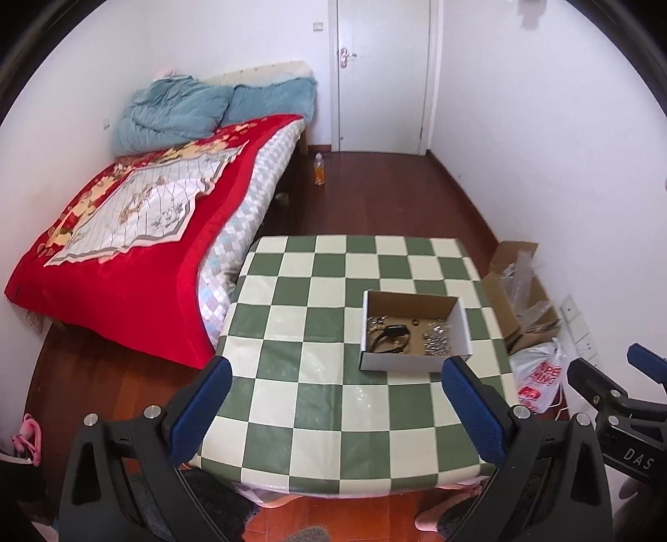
### How big is the depth gap between the spot at pixel x=317, y=151 and the red bed at x=137, y=250?
1.71 m

### How far from the camera would you say the spot at pixel x=425, y=110 is?
1.88 m

### What's the distance from my viewpoint to the spot at pixel x=195, y=120?
1.35 m

### The spot at pixel x=207, y=182 — depth?
0.77 m

### depth of the spot at pixel x=269, y=220
1.48 m

